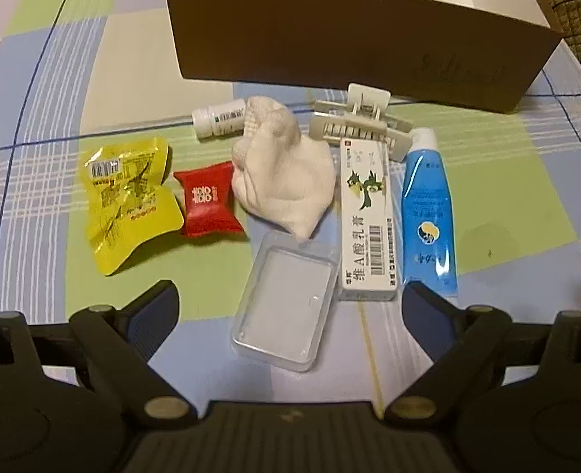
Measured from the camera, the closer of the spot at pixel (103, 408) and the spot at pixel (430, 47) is the spot at pixel (103, 408).
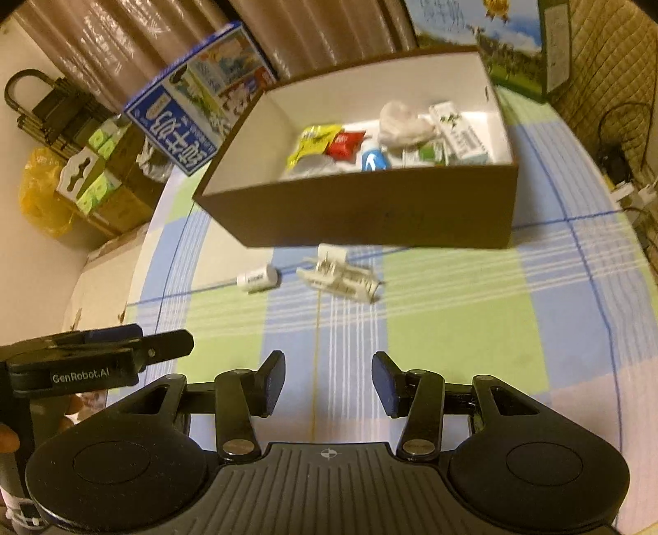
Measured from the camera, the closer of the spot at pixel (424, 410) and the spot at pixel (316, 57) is the spot at pixel (424, 410).
